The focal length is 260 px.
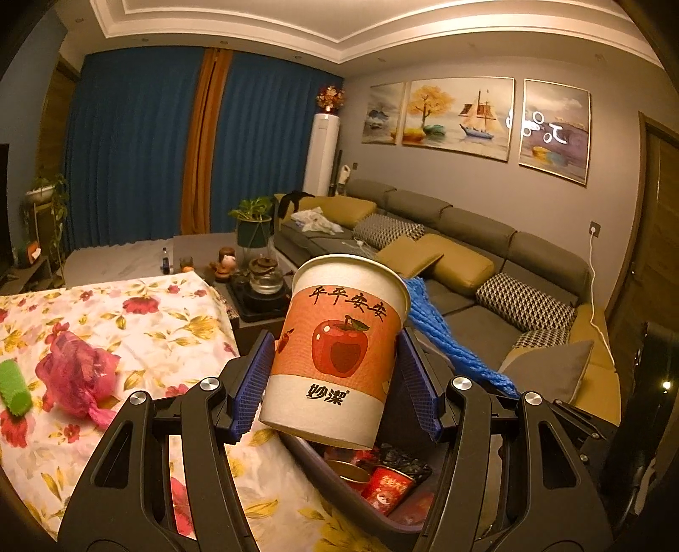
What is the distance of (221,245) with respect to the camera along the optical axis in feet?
5.35

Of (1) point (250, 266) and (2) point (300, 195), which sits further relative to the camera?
(2) point (300, 195)

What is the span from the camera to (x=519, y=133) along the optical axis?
1446 millimetres

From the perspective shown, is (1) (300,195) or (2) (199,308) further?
(1) (300,195)

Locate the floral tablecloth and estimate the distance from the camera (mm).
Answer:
(161, 323), 352 mm

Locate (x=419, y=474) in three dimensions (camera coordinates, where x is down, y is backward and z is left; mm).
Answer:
(335, -309, -136)

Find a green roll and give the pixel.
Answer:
(15,393)

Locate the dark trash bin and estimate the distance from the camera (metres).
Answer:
[306, 450], 0.173 metres

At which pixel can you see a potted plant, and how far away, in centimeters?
(255, 229), 127.1 centimeters

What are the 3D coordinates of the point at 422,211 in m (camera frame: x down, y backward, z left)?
(-0.516, -2.132, -0.755)

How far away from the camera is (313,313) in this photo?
4.29 inches

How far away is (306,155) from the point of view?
10.765 ft

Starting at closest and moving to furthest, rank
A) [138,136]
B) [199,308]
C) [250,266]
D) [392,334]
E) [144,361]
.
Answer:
1. [392,334]
2. [144,361]
3. [199,308]
4. [250,266]
5. [138,136]

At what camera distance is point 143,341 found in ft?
0.99

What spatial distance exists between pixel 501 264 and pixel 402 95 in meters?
2.07

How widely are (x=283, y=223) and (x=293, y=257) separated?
398 mm

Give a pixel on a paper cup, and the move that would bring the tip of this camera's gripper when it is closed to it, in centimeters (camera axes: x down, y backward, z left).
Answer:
(340, 348), offset (-0.4, 3.2, -0.2)

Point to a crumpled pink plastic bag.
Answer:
(77, 374)

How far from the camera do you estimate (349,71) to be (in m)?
2.78

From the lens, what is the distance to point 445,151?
81.28 inches

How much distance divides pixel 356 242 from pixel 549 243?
159.9cm

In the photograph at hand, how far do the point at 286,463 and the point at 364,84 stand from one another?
371.5 centimetres

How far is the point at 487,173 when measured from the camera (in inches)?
69.49
